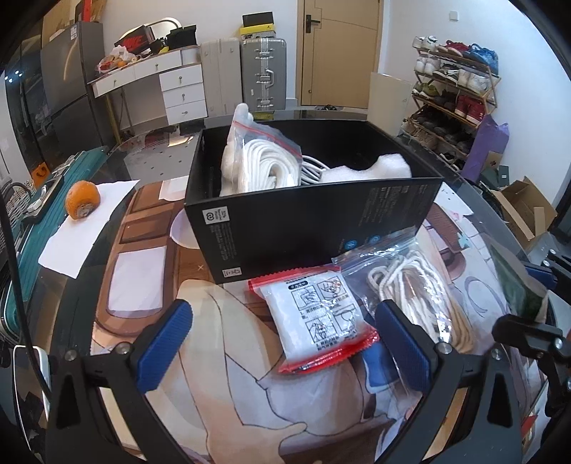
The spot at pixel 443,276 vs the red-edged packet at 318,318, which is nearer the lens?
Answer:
the red-edged packet at 318,318
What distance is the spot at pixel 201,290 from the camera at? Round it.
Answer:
roughly 15 cm
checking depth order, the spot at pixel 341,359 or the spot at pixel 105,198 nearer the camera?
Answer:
the spot at pixel 341,359
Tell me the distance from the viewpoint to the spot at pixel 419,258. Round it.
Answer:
roughly 15 cm
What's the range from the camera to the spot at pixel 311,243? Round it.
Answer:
roughly 14 cm
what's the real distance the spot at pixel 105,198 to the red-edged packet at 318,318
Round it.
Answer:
roughly 31 cm
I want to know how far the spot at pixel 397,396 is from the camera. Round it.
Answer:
roughly 10 cm
